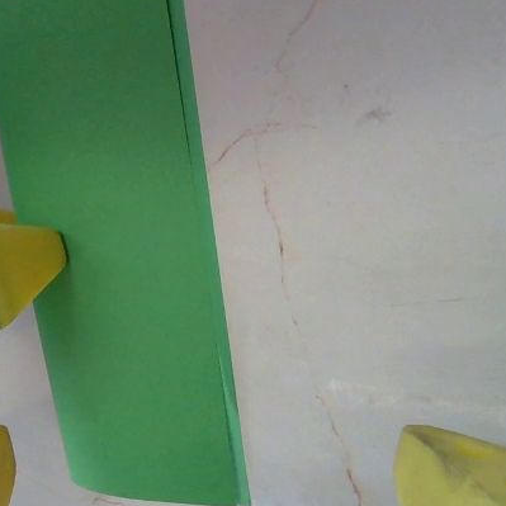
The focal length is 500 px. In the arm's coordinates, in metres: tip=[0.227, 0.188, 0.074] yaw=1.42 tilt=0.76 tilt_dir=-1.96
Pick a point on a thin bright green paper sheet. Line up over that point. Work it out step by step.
Thin bright green paper sheet: at (86, 45)
Going straight down, the gripper lands at: (358, 345)
Offset right in the image ≈ -0.111 m
Offset up in the image ≈ 0.086 m
Image right, in the arm's axes = (cos(yaw), sin(yaw)) = (cos(1.42), sin(1.42)) = (0.150, 0.989)
Image up, in the arm's axes = (-sin(yaw), cos(yaw)) = (-0.989, 0.150)
Move = offset right × image right + offset up × image up = -0.111 × (0.150, 0.989) + 0.086 × (-0.989, 0.150) = (-0.102, -0.097) m
Goal = tip + move = (0.227, 0.188) + (-0.102, -0.097) = (0.125, 0.091) m
Distance to move = √((-0.102)² + (-0.097)²) = 0.141 m
Lined up before moving (within 0.02 m)? 0.141 ≥ 0.02, so no
